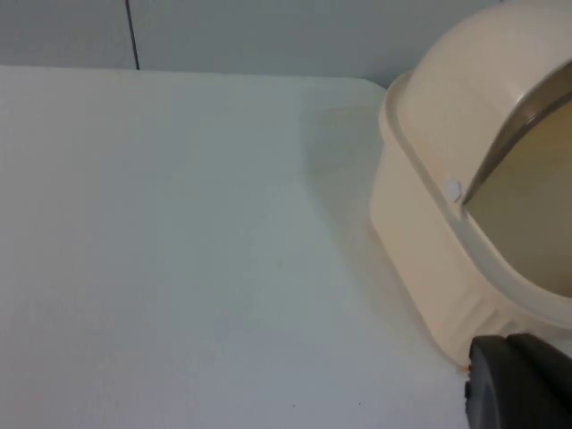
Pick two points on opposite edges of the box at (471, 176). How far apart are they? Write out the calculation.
Real span ~ 24.1 cm
Opposite edges: (471, 17), (471, 341)
Span in pixels = 341 - 17 = 324 px
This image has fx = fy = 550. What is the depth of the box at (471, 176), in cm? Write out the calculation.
Depth = focal length * real span / span in pixels = 550 * 24.1 / 324 = 40.9 cm
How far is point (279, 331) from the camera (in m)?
0.47
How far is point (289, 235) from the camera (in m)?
0.54
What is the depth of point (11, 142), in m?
0.57
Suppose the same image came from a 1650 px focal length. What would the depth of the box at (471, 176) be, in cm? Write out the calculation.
Depth = focal length * real span / span in pixels = 1650 * 24.1 / 324 = 122.7 cm
